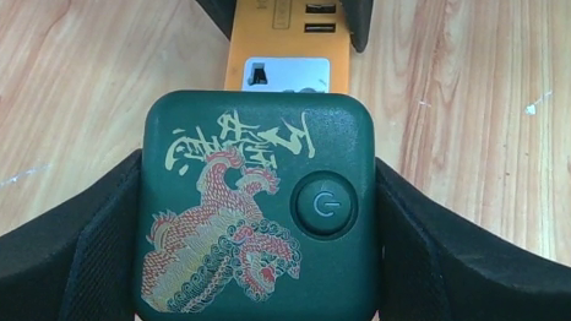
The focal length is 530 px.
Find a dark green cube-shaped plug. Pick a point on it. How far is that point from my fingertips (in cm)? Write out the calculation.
Where the fingertips would meet: at (262, 164), depth ≈ 14.9 cm
Dark green cube-shaped plug: at (257, 245), depth ≈ 11.2 cm
Forward = object depth - fingertip depth = 11.2 - 14.9 = -3.7 cm
Right of the fingertips ≈ -0.1 cm
Down from the fingertips ≈ 1.3 cm
Straight-line distance = sqrt(forward^2 + right^2 + down^2) = sqrt((-3.7)^2 + (-0.1)^2 + 1.3^2) = 3.9 cm
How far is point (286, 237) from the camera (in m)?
0.113
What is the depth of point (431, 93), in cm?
23.1
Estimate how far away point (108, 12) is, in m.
0.272
